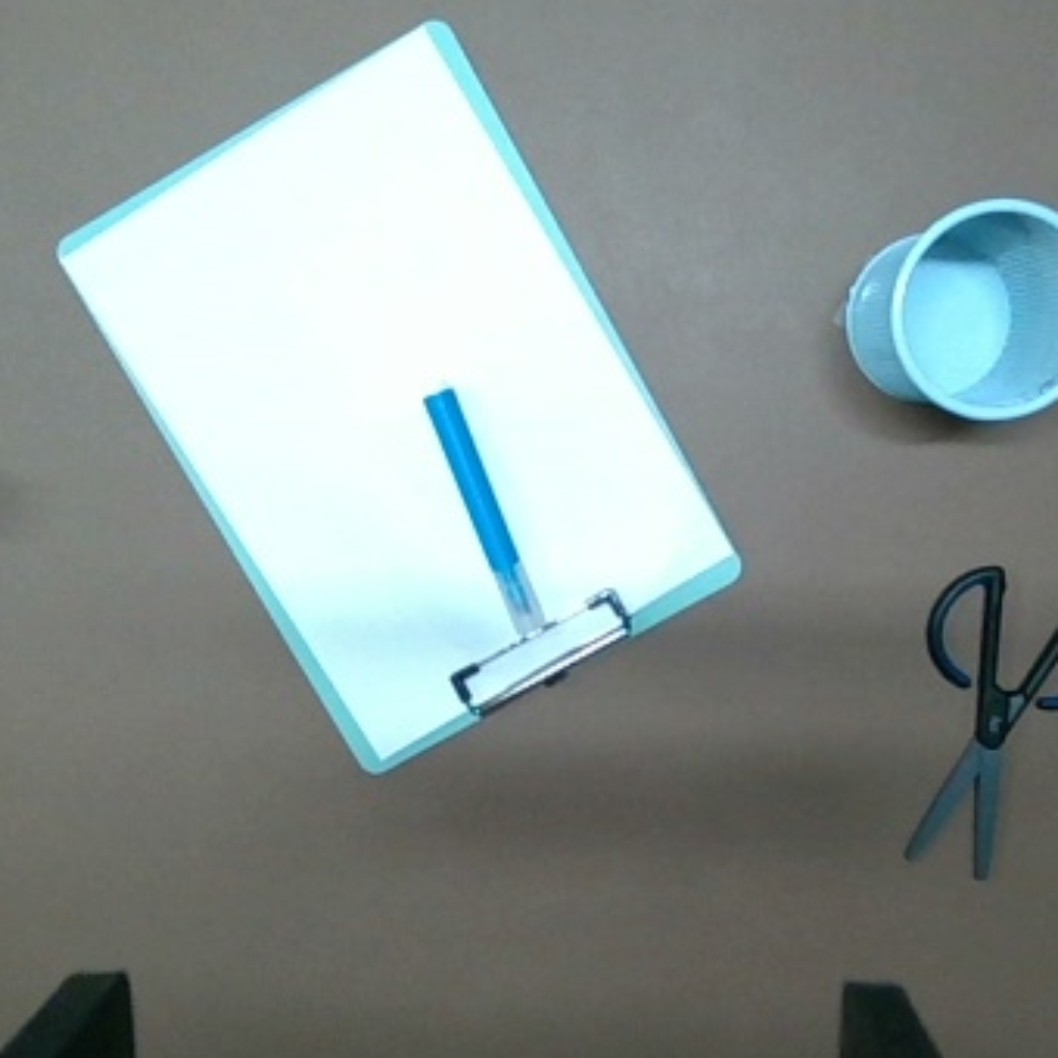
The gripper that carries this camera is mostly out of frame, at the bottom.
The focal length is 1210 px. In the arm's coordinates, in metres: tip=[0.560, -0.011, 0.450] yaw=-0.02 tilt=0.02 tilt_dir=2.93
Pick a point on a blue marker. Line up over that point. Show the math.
Blue marker: at (440, 406)
Where the gripper would land: (562, 592)
Gap right in the picture: about -0.058 m
Gap up in the picture: about 0.094 m
Picture right, in the arm's axes = (cos(yaw), sin(yaw)) = (cos(-0.02), sin(-0.02)) = (1.000, -0.020)
Picture up, in the arm's axes = (-sin(yaw), cos(yaw)) = (0.020, 1.000)
Move = gap right * picture right + gap up * picture up = -0.058 * (1.000, -0.020) + 0.094 * (0.020, 1.000) = (-0.056, 0.095) m
Target = tip + move = (0.560, -0.011) + (-0.056, 0.095) = (0.504, 0.084) m
Length of the move = sqrt((-0.056)^2 + 0.095^2) = 0.110 m
Lined up already (within 0.02 m)? 0.110 >= 0.02, so no
